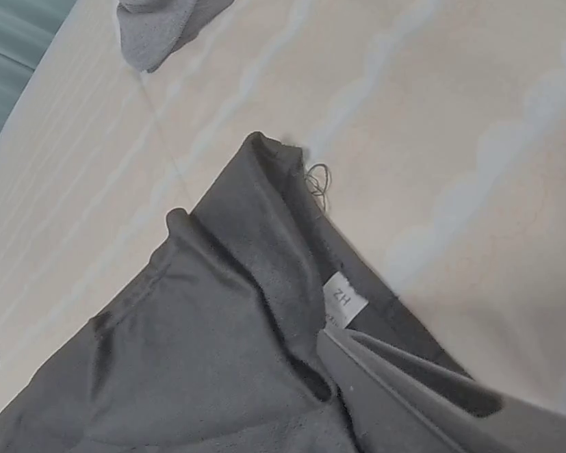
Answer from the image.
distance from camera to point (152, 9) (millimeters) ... 275
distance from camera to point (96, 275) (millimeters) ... 283
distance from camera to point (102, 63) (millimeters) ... 445
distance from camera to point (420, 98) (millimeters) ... 160
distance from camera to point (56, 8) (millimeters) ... 1064
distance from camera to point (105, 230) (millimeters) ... 295
